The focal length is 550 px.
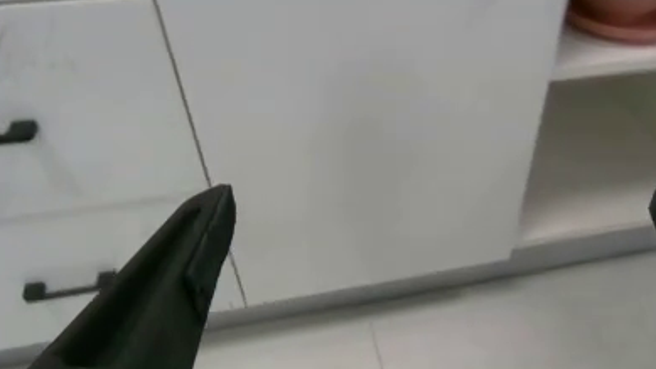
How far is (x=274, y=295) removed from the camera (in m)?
0.695

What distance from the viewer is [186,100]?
1.714ft

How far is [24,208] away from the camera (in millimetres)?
572

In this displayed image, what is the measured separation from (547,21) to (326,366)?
0.501 meters

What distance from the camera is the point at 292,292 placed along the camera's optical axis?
0.699m

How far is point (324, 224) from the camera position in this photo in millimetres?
640

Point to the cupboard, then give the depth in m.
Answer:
(629, 152), 0.851 m

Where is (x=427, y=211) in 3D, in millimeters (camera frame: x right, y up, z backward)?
(120, -34, -656)

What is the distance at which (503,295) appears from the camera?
2.588 feet

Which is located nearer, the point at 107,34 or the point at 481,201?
the point at 107,34

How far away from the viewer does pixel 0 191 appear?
559mm

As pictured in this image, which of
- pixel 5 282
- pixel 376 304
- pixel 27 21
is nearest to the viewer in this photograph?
pixel 27 21

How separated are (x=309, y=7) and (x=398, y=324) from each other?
461 mm

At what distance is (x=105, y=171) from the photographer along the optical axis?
55.6cm

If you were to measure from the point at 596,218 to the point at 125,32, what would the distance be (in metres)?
0.639

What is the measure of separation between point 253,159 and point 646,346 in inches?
23.42

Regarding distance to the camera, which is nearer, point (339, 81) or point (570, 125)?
point (339, 81)

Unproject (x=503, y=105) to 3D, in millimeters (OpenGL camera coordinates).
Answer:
(187, 84, -579)
